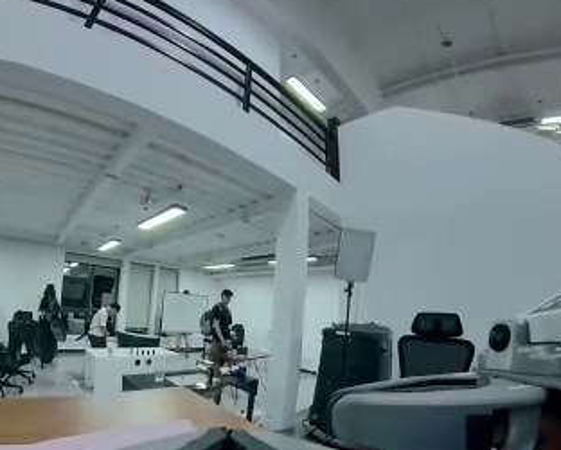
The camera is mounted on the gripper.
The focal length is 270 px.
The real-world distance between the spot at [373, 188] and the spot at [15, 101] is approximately 3.65 metres.
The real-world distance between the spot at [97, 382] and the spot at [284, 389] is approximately 2.83 metres.
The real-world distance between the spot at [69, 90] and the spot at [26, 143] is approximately 1.34 metres.
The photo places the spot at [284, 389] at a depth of 2.20 metres.
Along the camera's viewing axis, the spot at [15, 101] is 1.52 metres out.
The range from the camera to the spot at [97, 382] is 2.85 metres.
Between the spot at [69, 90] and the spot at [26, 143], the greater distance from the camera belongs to the spot at [26, 143].
